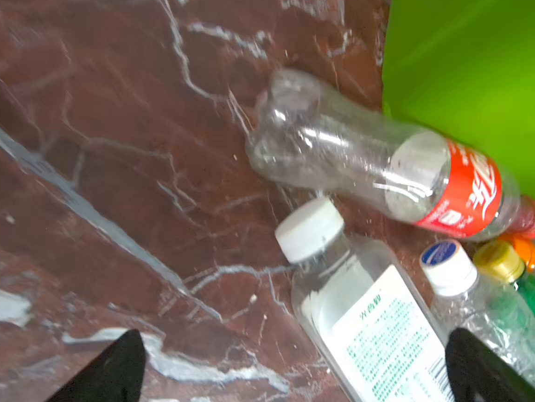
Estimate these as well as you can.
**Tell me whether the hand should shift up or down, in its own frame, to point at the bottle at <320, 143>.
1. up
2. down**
1. up

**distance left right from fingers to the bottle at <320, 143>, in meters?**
right 0.015 meters

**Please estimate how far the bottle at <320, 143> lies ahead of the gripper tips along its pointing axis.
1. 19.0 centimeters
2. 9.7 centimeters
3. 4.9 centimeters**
2. 9.7 centimeters

